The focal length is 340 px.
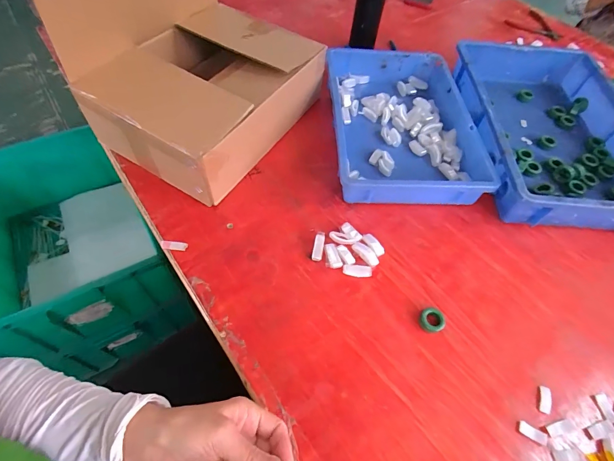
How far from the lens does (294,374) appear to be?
1.321 ft

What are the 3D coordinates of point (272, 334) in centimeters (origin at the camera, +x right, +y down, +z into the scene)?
(-4.3, 13.0, 42.6)

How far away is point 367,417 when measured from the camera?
0.38 metres

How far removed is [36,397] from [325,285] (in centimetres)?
32.6

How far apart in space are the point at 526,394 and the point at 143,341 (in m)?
0.94

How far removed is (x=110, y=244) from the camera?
42.64 inches

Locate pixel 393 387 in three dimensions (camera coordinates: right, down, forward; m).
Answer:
(0.101, 0.184, 0.399)

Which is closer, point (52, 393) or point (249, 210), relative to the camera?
point (52, 393)

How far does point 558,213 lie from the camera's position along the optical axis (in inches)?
20.55

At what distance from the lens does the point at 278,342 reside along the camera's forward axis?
42.2 centimetres

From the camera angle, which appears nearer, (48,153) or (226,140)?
(226,140)

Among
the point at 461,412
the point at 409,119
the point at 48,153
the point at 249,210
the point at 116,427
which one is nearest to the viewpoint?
the point at 116,427

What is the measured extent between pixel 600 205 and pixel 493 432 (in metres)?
0.36

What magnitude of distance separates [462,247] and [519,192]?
0.11 metres

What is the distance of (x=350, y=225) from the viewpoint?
0.52m

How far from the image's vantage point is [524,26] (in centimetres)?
98.4

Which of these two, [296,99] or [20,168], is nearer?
[296,99]

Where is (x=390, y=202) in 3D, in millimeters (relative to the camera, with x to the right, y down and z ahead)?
(135, -45, 553)

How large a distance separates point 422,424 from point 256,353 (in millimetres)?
204

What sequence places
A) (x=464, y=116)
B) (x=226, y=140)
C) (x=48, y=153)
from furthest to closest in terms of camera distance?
1. (x=48, y=153)
2. (x=464, y=116)
3. (x=226, y=140)

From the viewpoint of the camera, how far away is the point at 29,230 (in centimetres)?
101.9

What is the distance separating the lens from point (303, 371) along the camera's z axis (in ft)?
1.33

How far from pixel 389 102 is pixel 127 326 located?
0.87 m
